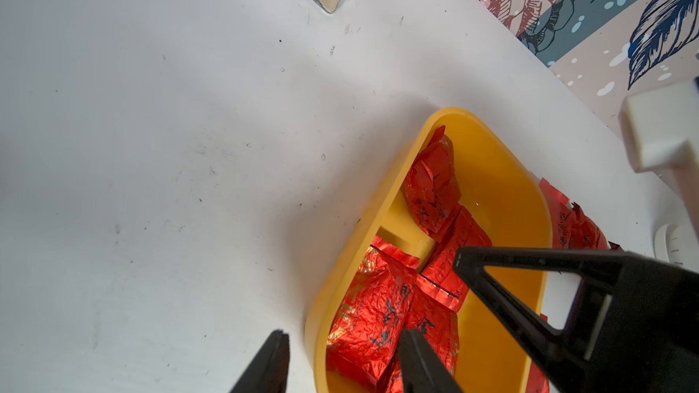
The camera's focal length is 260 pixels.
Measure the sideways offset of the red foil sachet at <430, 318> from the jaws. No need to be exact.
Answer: 7 centimeters right
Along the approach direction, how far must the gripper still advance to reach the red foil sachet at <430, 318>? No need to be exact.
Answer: about 8 centimeters
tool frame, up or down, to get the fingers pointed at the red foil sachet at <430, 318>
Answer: down
